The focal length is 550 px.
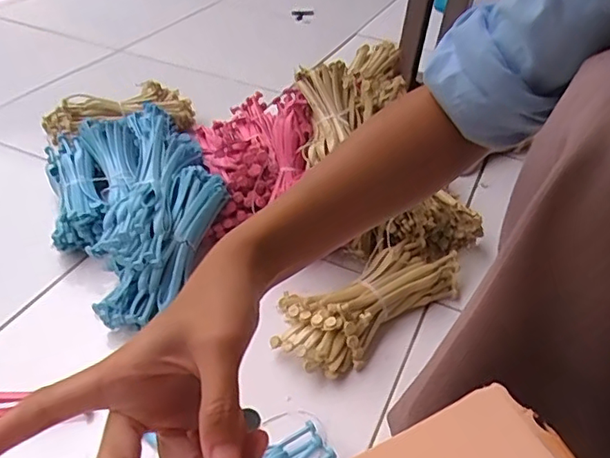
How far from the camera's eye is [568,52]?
0.282 m

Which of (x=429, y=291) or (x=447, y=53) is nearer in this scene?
(x=447, y=53)

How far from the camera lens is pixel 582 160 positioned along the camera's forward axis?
239mm

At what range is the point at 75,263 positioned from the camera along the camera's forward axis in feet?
2.163

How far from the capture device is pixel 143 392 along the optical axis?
237 millimetres

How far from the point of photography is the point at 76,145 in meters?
0.740

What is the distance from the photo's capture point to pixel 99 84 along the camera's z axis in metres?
1.111

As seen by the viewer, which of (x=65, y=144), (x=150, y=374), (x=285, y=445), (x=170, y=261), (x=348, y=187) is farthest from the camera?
(x=65, y=144)

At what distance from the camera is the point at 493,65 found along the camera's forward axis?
31.0 cm

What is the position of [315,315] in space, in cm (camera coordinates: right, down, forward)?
(1.0, 9.0, 57.1)

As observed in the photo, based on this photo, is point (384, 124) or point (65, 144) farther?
point (65, 144)

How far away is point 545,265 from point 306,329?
0.337 m

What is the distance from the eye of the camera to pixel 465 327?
29.2cm

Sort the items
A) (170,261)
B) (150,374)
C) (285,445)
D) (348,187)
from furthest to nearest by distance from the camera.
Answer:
1. (170,261)
2. (285,445)
3. (348,187)
4. (150,374)

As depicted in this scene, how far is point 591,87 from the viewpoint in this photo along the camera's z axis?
0.811ft

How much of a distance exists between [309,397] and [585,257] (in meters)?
0.348

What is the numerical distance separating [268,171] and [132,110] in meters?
0.291

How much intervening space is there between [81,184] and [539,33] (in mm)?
579

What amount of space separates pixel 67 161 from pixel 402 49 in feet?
1.796

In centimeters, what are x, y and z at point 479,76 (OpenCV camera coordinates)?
(10.1, -8.8, 31.9)

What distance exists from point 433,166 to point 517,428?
0.170 meters

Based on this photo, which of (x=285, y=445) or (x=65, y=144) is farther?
(x=65, y=144)

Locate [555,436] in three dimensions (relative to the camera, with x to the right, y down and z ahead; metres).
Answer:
(0.115, 0.095, 0.253)
